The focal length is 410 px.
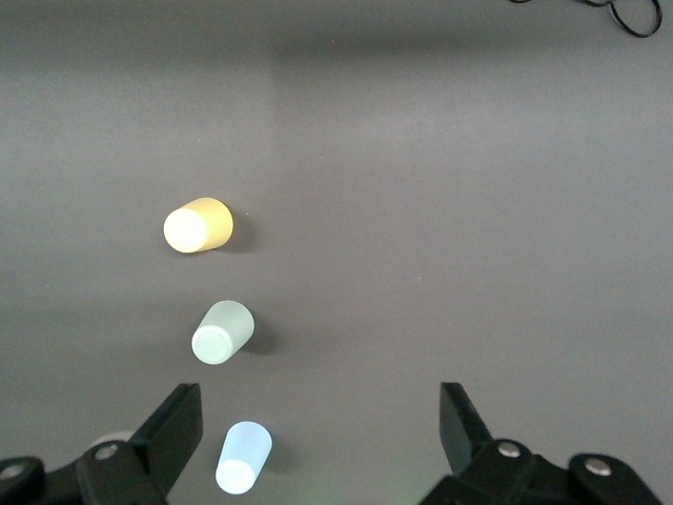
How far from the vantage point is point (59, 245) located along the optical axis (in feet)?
2.011

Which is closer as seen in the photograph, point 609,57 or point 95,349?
point 609,57

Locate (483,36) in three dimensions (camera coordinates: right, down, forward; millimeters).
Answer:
(194, -294, 545)

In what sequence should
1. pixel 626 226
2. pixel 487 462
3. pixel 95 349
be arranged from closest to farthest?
pixel 487 462 < pixel 626 226 < pixel 95 349

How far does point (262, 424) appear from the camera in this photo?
665 millimetres

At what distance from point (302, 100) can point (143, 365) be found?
1.572 feet

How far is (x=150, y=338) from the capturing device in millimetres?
639

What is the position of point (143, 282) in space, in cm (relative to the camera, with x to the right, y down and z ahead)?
(-30.0, 4.4, 62.2)

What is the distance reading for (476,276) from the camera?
609 millimetres

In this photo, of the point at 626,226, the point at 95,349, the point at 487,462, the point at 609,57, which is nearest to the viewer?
the point at 487,462

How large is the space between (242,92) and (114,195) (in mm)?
243

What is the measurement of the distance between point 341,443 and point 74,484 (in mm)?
626

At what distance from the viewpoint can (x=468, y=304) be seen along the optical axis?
24.32 inches

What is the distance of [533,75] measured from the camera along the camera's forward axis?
0.553 m

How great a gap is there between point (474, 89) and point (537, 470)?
1.820 feet

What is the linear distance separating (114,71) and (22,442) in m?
0.622

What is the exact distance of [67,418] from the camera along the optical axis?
66.8 cm

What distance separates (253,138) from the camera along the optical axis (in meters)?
0.577

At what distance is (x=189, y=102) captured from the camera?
56.9 cm

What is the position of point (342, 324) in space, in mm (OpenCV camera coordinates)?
(5, 109, 628)

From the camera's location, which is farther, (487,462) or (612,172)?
(612,172)

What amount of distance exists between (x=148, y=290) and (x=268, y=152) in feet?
0.928

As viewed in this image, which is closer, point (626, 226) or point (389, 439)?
point (626, 226)
